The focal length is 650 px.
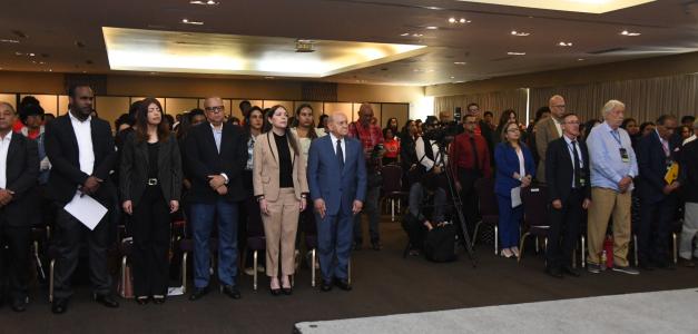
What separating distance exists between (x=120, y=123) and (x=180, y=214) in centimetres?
208

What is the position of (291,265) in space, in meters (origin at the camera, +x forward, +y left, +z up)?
(5.55, 0.49, -0.84)

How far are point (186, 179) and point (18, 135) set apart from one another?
1.55 metres

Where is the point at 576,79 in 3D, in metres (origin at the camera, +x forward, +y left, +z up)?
(17.41, -6.09, 2.34)

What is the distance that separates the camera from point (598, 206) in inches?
247

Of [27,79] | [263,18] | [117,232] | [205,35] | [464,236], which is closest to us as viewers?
[117,232]

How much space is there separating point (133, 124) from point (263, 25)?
4.71 metres

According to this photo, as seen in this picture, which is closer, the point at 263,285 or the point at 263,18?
the point at 263,285

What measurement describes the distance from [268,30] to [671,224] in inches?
283

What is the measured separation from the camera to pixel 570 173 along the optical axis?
6.10 m

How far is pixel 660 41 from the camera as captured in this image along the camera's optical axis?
40.4 feet

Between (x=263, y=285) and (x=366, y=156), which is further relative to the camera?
(x=366, y=156)

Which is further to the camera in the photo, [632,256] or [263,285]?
[632,256]

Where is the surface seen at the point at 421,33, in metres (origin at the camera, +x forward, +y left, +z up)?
(11.39, -1.27, 2.33)

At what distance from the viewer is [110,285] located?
523cm

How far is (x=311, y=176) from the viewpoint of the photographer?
18.3 feet

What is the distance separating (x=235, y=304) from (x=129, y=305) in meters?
0.83

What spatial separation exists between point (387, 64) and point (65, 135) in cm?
1219

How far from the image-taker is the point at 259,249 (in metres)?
5.99

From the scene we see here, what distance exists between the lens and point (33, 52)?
15055 mm

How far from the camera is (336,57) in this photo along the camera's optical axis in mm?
18094

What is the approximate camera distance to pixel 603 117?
20.9 ft

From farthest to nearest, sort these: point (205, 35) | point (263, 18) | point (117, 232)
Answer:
point (205, 35), point (263, 18), point (117, 232)
